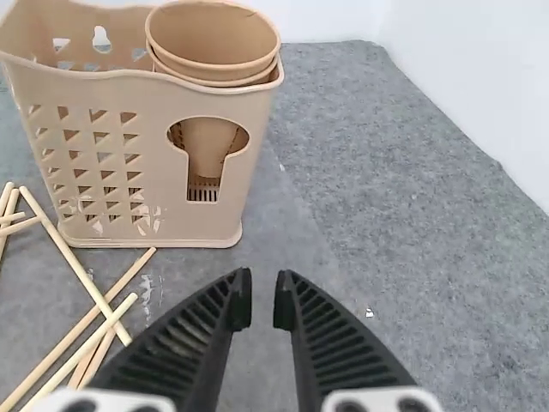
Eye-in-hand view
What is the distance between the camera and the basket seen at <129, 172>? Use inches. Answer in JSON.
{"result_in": 10.2}
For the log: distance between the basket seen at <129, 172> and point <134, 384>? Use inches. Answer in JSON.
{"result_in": 8.0}
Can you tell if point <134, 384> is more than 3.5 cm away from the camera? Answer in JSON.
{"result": true}
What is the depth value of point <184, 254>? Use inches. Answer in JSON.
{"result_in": 12.5}
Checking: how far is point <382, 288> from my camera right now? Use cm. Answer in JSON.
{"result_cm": 34.3}
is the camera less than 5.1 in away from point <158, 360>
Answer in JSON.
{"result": true}
